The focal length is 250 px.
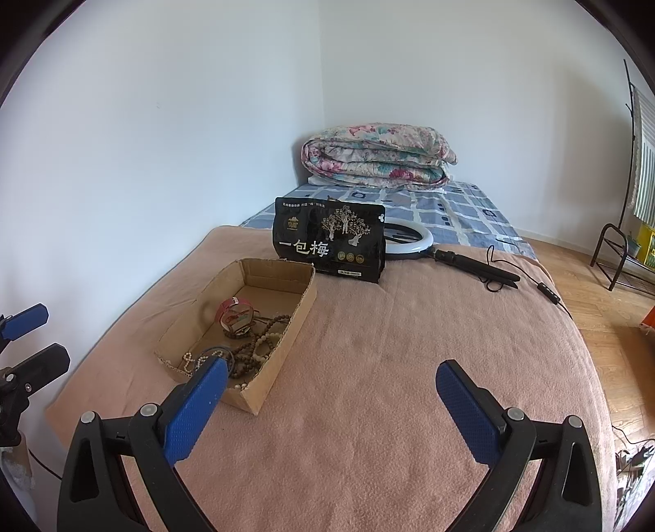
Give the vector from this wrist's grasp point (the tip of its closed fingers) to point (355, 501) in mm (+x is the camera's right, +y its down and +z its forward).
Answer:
(26, 186, 57)

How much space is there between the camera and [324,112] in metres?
1.395

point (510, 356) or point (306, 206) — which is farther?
point (306, 206)

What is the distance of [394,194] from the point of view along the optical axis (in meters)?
1.051

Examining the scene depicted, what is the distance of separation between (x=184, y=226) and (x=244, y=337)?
0.429 m

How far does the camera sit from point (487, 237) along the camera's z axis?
673 millimetres

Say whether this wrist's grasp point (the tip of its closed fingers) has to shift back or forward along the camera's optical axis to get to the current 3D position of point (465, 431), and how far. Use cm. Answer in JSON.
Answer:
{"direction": "back", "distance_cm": 5.6}

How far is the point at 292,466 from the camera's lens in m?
0.222

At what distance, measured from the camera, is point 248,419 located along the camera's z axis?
0.271 m

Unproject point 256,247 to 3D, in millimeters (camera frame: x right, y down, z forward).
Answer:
(-192, -99, 644)

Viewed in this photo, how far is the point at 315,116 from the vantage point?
4.215 feet

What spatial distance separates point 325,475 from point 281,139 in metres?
1.188

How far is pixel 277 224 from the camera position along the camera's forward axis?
20.65 inches

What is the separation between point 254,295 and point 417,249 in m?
0.370

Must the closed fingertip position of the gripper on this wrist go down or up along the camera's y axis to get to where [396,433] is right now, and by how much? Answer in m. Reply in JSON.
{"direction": "down", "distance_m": 0.136}

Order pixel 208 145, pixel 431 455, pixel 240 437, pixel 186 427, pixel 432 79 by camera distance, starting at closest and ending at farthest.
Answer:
pixel 186 427, pixel 431 455, pixel 240 437, pixel 208 145, pixel 432 79

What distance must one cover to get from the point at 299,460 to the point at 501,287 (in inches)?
20.03

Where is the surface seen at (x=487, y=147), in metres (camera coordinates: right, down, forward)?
(1.015, -0.880, 1.198)

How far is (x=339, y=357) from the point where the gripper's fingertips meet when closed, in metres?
0.230

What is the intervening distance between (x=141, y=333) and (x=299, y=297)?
32.8cm

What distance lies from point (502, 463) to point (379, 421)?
0.249 m

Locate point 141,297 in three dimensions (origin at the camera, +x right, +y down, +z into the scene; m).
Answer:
(-0.442, 0.031, 0.478)

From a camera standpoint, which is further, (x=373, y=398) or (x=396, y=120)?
(x=396, y=120)

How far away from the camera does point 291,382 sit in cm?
31.6

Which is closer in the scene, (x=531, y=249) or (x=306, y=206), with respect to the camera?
(x=306, y=206)

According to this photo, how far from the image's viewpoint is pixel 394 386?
0.303 m

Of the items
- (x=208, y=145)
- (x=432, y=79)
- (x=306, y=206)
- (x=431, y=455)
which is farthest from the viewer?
(x=432, y=79)
